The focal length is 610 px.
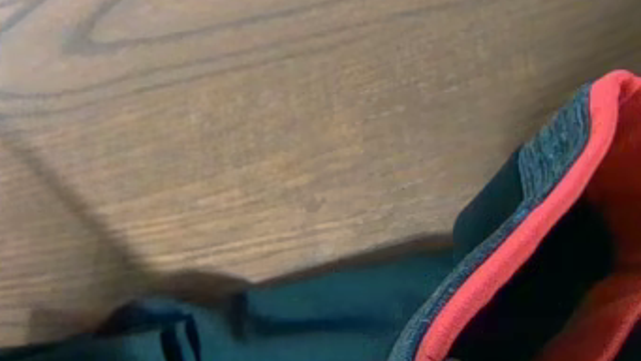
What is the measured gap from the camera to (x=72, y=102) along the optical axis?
1.494 ft

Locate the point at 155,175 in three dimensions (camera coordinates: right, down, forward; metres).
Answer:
(-0.105, -0.003, 0.419)

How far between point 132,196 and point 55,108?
0.094 metres

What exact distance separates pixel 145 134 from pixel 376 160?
0.165m

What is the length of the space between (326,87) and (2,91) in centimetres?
26.3

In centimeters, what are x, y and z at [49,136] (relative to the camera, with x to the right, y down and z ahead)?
(-18.7, -3.1, 46.3)

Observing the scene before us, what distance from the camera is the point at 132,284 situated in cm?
42.3

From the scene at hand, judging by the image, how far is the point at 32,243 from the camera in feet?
1.526

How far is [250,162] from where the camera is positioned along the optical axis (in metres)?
0.386

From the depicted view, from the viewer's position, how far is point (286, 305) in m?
0.362

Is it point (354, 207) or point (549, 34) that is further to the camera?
point (354, 207)

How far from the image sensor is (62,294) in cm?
45.0

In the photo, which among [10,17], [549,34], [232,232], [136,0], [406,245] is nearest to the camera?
[549,34]

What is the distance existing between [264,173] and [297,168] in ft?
0.077

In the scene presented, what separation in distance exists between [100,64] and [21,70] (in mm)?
73

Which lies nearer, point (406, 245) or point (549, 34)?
point (549, 34)

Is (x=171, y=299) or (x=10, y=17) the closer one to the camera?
(x=171, y=299)

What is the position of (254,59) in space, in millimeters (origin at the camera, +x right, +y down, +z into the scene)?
(-39, -75, 388)

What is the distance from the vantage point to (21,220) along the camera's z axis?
0.471 meters

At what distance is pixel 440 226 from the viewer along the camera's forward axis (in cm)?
32.8

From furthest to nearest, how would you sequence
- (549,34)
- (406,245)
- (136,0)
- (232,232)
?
(136,0) → (232,232) → (406,245) → (549,34)

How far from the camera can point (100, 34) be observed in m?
0.447

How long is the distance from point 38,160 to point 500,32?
0.335 m
